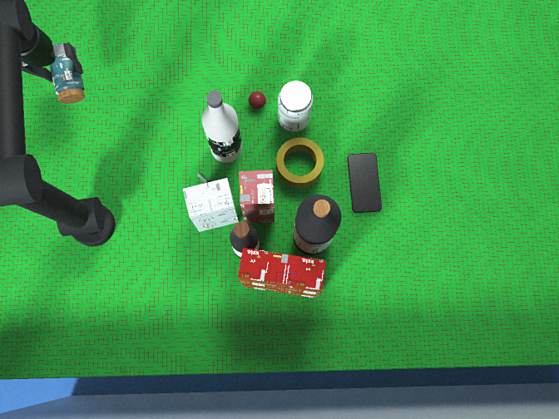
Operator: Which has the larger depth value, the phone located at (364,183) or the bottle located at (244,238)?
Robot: the phone
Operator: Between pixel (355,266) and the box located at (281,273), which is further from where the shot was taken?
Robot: pixel (355,266)
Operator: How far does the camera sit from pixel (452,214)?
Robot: 1.42 m
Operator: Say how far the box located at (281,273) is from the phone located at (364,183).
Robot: 0.37 m
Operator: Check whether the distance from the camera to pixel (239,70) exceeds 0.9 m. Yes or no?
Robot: yes
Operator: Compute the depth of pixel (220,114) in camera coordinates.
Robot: 1.20 m
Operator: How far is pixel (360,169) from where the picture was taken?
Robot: 1.43 m
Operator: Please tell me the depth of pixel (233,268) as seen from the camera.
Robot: 1.39 m
